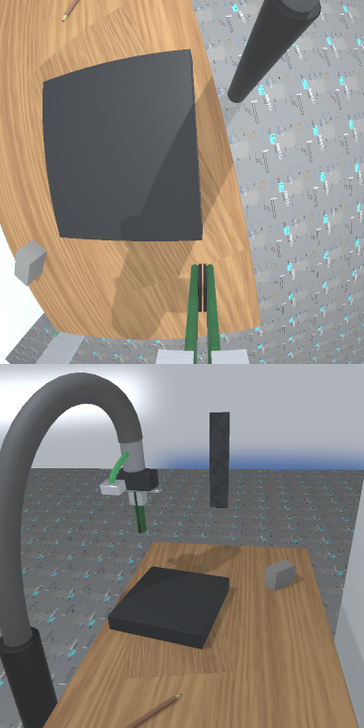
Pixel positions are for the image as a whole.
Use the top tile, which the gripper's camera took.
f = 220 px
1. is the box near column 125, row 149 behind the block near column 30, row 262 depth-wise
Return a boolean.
False
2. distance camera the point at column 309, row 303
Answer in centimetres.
~113.4 cm.
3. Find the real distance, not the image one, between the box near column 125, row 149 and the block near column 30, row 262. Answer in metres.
~0.288 m.
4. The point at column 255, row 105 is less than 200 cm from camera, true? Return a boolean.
True
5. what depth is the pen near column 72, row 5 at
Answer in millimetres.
~261 mm.
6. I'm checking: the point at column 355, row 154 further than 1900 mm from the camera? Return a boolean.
False
